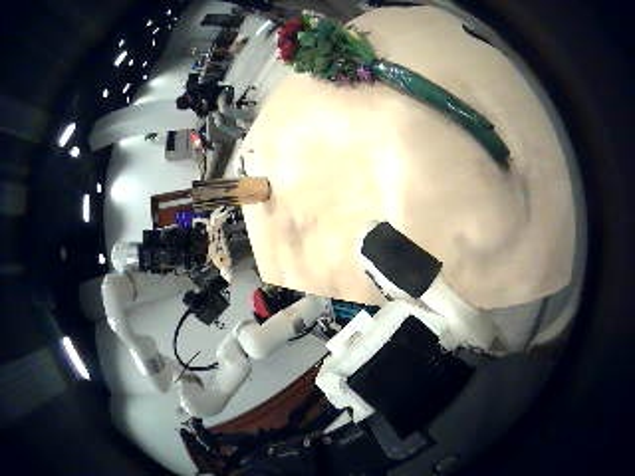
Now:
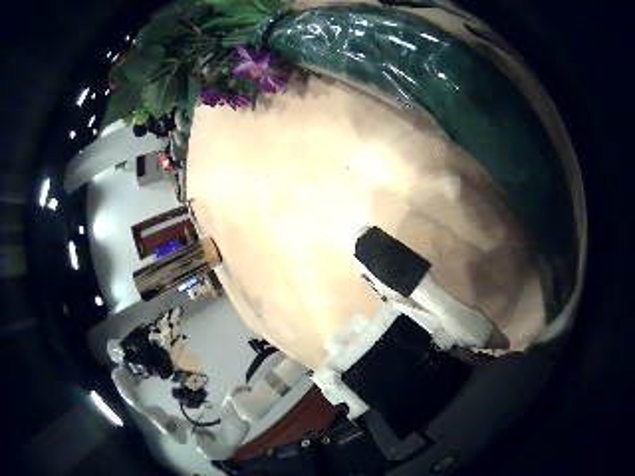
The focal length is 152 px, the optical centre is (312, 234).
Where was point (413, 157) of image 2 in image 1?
[407, 104]
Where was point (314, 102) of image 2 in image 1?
[377, 89]
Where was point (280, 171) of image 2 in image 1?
[359, 110]
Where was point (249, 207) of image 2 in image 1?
[331, 130]
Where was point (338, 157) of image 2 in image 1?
[384, 105]
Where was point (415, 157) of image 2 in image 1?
[407, 104]
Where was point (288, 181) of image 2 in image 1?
[362, 114]
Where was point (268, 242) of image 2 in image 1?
[341, 146]
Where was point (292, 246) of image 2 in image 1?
[359, 142]
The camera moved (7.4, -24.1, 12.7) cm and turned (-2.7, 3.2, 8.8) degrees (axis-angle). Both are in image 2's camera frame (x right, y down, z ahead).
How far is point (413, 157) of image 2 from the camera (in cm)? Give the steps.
Match in image 1: (407, 104)
Lens distortion: too large to triangulate
Depth ~ 6.8 cm
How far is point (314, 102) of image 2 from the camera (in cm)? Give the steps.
Match in image 1: (377, 89)
Lens distortion: too large to triangulate
Depth ~ 8.8 cm
